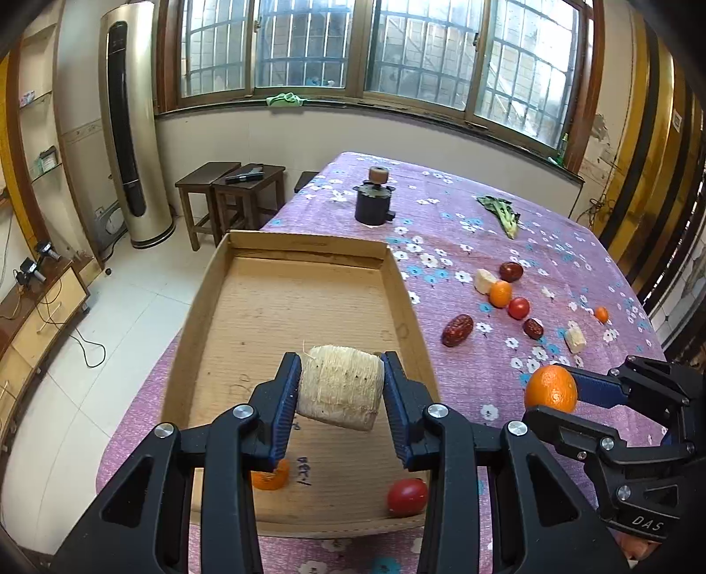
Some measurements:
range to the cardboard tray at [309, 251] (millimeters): 339
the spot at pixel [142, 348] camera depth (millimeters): 1028
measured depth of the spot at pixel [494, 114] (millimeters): 1141
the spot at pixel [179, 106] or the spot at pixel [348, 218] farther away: spot at pixel [179, 106]
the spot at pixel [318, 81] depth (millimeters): 1266
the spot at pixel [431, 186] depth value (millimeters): 623
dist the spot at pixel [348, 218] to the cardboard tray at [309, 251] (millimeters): 144
